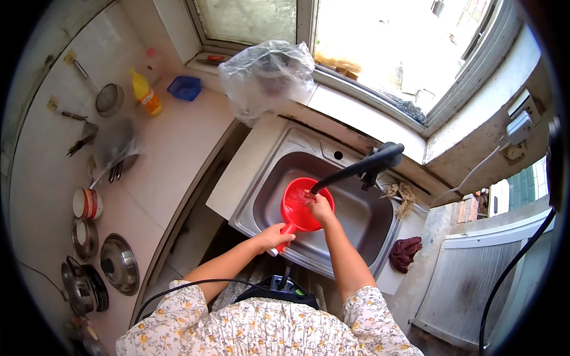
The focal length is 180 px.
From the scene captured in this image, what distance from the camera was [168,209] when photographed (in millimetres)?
574

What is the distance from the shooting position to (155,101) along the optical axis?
62.9cm

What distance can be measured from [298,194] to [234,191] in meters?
0.217

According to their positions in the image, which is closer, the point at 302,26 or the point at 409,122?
the point at 302,26

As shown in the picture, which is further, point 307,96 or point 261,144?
point 261,144

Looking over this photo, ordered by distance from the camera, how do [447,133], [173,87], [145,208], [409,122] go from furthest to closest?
1. [173,87]
2. [145,208]
3. [409,122]
4. [447,133]

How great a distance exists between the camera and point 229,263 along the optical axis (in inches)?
14.13

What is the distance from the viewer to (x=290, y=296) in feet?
1.221

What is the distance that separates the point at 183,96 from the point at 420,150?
995 mm

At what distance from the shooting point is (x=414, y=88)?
2178 millimetres

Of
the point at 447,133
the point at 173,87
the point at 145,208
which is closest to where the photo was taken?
the point at 447,133

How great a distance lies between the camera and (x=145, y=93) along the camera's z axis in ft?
1.848

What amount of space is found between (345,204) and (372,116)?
0.405 metres

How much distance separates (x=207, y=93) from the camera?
0.746 m

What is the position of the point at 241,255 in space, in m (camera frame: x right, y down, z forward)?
(-0.092, 0.208, 0.385)

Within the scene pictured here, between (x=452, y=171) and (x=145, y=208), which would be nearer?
(x=452, y=171)

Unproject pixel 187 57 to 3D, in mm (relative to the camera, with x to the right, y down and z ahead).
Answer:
(-412, -472, 621)

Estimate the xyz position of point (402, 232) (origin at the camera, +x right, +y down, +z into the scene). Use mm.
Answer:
(418, 229, 507)

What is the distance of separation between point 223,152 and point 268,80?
0.706 meters

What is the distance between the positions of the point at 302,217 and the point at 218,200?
287 millimetres

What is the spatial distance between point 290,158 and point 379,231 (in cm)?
46.8

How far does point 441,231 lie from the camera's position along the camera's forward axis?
3.812 feet

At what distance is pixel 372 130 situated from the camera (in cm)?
50.9
